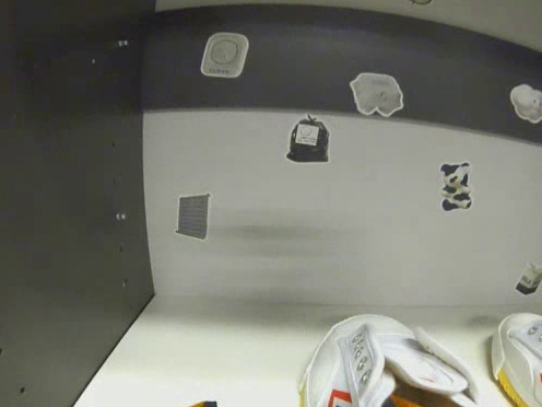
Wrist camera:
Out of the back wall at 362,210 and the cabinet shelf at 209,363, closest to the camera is the cabinet shelf.
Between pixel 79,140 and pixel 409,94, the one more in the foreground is pixel 79,140.
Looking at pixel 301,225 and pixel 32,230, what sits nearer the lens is pixel 32,230.
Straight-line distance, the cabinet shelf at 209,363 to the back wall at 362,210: 8 in.
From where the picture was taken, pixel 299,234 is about 13 in away.
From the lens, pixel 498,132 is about 11 in away.
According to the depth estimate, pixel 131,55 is 11 in from the camera.
